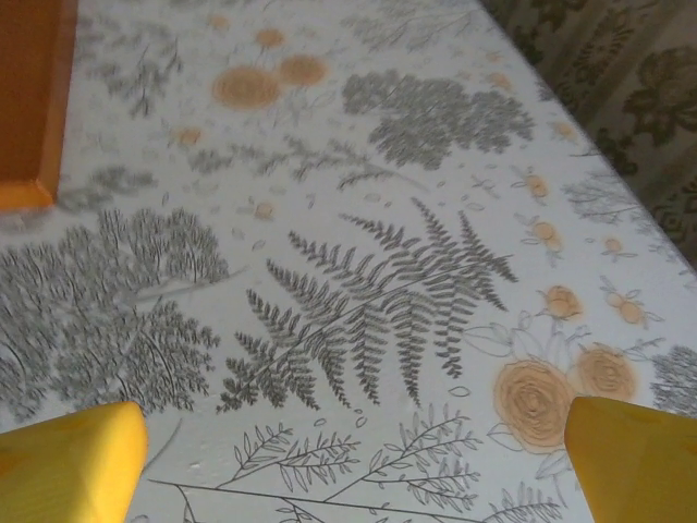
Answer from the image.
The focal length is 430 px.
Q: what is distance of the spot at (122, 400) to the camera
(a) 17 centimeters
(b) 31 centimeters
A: a
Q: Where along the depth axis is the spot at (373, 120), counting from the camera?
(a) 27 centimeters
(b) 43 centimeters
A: a
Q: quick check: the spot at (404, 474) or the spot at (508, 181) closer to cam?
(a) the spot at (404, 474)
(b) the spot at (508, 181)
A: a
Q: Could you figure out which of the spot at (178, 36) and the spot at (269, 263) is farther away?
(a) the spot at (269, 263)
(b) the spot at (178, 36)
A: b
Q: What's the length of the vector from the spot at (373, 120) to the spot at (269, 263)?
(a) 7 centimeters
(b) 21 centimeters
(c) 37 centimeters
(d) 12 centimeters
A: d
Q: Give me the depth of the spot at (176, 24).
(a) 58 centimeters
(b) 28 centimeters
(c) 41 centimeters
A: b
